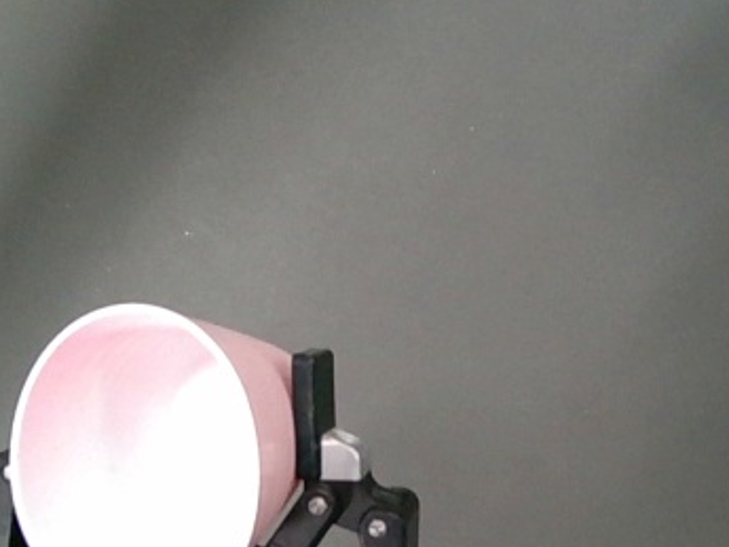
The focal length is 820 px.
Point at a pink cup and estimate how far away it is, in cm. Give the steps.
Position in the image: (146, 463)
Edge pixels: (13, 421), (280, 510)
Size in pixels = √((280 − 13)² + (510 − 421)²) = 281 px
Real size ≈ 8.1 cm
Distance from the camera = focal length × real size ÷ size in pixels = 820 × 8.1 ÷ 281 = 23.6 cm
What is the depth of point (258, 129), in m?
0.62
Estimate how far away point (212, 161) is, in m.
0.64
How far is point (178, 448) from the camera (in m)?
0.26
